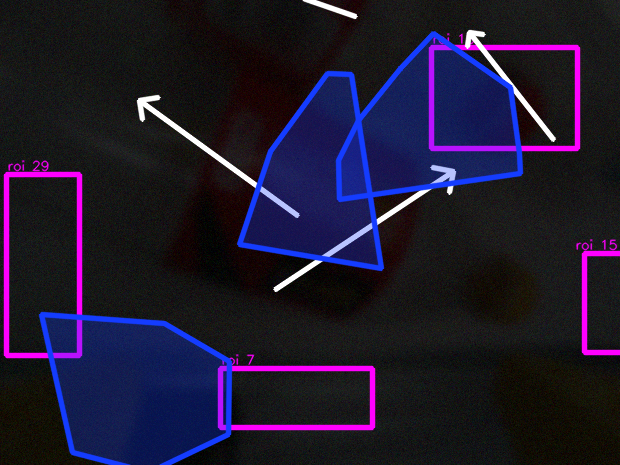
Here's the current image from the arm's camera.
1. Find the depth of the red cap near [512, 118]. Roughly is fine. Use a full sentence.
Measured from the camera, the red cap near [512, 118] is 14 cm away.
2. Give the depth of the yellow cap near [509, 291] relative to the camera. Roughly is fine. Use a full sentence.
The estimated depth of the yellow cap near [509, 291] from the camera is 16 cm.
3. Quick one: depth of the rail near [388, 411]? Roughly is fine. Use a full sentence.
The depth of the rail near [388, 411] is 23 cm.
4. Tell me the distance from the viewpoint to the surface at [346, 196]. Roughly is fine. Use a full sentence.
The surface at [346, 196] lies at roughly 11 cm from the camera.
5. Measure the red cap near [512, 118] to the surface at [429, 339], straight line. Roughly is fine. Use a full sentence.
The Euclidean distance from the red cap near [512, 118] to the surface at [429, 339] measures 14 cm.
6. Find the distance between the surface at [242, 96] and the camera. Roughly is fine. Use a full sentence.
The surface at [242, 96] appears at a camera distance of 10 cm.
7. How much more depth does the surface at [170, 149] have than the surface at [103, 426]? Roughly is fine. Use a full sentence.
The range offset of the surface at [170, 149] beyond the surface at [103, 426] is 8 cm.
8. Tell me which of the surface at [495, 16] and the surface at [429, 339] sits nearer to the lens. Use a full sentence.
In this photo, of the surface at [495, 16] and the surface at [429, 339], the one closer to the camera is the surface at [495, 16].
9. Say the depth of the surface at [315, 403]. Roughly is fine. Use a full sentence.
The surface at [315, 403] appears at a camera distance of 22 cm.
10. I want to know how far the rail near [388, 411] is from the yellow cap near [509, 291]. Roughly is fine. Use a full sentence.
distance from the rail near [388, 411] to the yellow cap near [509, 291] is roughly 11 cm
